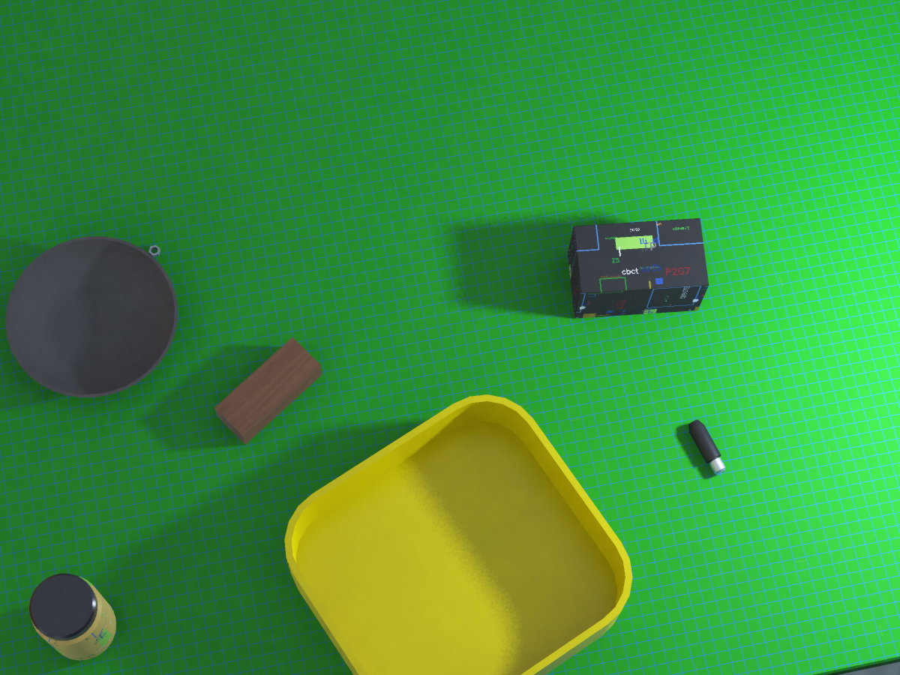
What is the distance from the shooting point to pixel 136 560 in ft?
5.395

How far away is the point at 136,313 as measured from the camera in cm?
171.7

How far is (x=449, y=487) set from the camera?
65.72 inches

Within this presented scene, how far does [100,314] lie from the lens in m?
1.716

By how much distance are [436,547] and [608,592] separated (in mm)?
161

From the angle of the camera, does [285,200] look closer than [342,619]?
No

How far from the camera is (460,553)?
1.650m

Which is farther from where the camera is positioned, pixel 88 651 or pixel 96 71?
pixel 96 71

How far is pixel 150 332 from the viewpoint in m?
1.707

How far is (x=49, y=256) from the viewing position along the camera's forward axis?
170.3 centimetres

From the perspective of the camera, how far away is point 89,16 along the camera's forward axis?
1823 millimetres

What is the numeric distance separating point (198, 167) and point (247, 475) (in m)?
0.314

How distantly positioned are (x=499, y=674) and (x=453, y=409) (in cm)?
23.9

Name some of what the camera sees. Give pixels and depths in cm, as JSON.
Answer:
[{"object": "block", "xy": [268, 391], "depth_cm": 166.8}, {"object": "plug", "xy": [706, 446], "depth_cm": 167.4}]

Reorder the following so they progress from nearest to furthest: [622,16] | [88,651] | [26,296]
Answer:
[88,651] → [26,296] → [622,16]

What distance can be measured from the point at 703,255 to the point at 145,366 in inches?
20.71

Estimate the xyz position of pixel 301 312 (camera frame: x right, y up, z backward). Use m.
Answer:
(-0.141, 0.024, -1.725)

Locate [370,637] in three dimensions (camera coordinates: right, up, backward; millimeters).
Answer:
(-71, -268, -1623)
